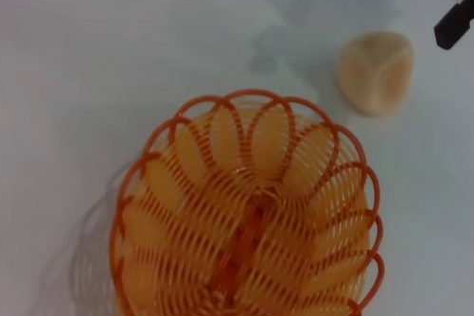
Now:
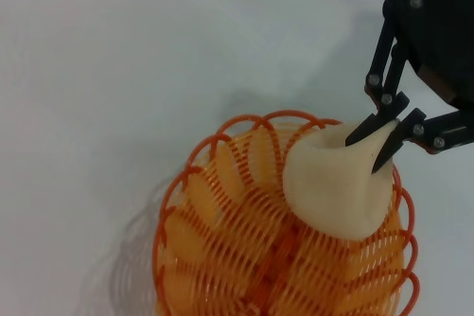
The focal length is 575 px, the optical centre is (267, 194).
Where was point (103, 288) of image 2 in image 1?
[62, 280]
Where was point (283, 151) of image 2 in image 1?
[246, 131]
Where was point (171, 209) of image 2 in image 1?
[129, 199]
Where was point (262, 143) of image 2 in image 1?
[224, 124]
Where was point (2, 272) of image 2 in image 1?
out of view
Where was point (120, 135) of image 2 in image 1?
[75, 118]
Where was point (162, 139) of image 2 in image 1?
[120, 120]
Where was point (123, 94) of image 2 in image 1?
[77, 73]
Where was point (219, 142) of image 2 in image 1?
[179, 125]
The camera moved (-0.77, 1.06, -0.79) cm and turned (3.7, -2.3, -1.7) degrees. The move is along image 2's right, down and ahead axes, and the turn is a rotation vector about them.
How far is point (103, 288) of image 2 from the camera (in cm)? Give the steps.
In image 1: (62, 280)
Lens distortion: small
Corrected for the turn = (62, 280) rotated by (-3.7, 2.3, 1.7) degrees = (83, 311)
Disparity in y = 311 - 288 = 23 px
Pixels from centre = 311 - 194 = 117 px
Depth = (focal length * move down - pixels from centre * move ahead) / disparity = (575 * 1.06 - 117 * (-0.79)) / 23 = (609.5 - (-92.43)) / 23 = 701.93 / 23 = 30.5 cm
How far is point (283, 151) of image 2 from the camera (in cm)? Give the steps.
In image 1: (246, 131)
Lens distortion: small
Corrected for the turn = (246, 131) rotated by (-3.7, 2.3, 1.7) degrees = (270, 168)
Disparity in y = 168 - 151 = 17 px
Pixels from centre = 168 - 194 = -26 px
Depth = (focal length * move down - pixels from centre * move ahead) / disparity = (575 * 1.06 - (-26) * (-0.79)) / 17 = (609.5 - 20.54) / 17 = 588.96 / 17 = 34.6 cm
